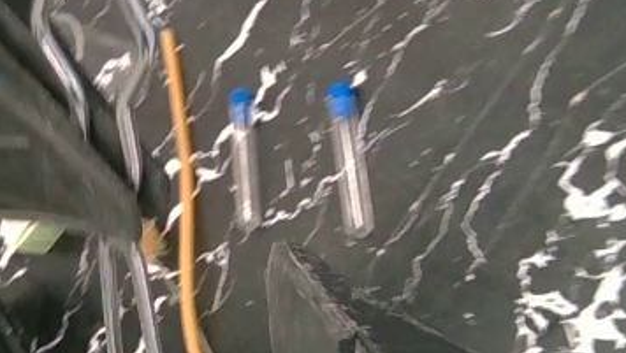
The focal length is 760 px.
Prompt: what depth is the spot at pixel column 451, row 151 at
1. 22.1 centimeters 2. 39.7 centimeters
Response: 2. 39.7 centimeters

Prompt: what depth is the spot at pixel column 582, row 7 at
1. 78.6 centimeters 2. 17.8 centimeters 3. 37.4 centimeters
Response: 3. 37.4 centimeters

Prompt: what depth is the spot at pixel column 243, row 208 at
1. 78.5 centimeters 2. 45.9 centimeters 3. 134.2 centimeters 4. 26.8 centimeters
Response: 2. 45.9 centimeters

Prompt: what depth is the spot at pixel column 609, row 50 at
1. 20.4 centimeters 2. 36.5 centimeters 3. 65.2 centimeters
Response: 2. 36.5 centimeters

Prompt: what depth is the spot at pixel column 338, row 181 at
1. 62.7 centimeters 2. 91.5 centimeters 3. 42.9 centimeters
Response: 3. 42.9 centimeters

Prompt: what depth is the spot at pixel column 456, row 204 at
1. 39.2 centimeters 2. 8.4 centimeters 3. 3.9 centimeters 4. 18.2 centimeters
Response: 1. 39.2 centimeters

